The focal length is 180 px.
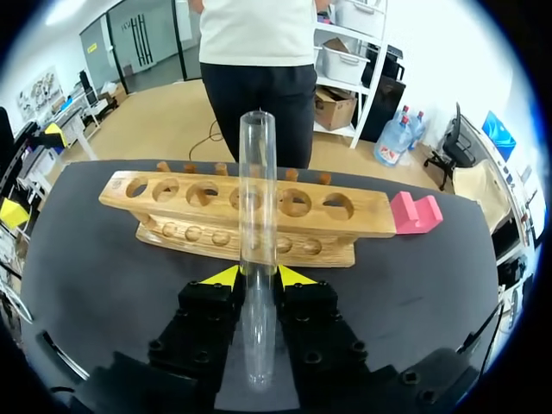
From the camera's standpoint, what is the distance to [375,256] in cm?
17.3

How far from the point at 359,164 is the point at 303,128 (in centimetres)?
101.7

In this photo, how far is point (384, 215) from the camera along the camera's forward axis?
10.6 centimetres

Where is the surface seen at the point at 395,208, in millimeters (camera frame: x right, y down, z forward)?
(164, 9, 186)

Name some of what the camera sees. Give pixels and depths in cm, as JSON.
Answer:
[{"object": "wooden rack", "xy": [185, 225], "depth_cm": 17.5}, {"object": "test tube", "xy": [257, 198], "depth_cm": 9.8}, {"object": "small pink block", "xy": [414, 213], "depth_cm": 16.3}]

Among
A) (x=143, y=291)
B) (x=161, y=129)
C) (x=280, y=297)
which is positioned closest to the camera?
(x=280, y=297)

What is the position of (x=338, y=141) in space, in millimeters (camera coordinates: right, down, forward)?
(659, -527, 1473)

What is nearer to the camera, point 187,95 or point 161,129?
point 161,129

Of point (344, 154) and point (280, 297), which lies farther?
point (344, 154)

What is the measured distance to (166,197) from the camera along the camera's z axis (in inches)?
4.52

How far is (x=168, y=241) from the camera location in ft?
0.556

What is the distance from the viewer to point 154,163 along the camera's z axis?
0.818 feet

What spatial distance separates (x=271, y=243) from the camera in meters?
0.096

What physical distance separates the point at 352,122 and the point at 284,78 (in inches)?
51.20

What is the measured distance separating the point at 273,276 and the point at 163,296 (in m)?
0.130

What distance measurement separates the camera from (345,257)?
16.0cm

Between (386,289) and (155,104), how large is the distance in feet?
9.570

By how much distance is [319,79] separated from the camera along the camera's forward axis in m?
0.997
